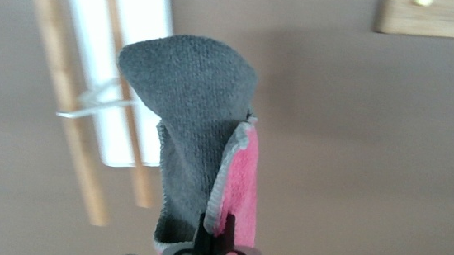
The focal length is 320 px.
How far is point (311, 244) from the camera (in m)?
0.493
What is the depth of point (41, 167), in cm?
44.7
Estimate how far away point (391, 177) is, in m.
0.449
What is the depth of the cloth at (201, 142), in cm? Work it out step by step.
Physical size ≈ 9.2 cm
Endpoints: (180, 35), (220, 233)
Apparent size = sqrt((220 - 180)^2 + (233 - 35)^2) = 202 px
Distance from the camera = focal length * physical size / apparent size = 320 * 9.2 / 202 = 14.6 cm
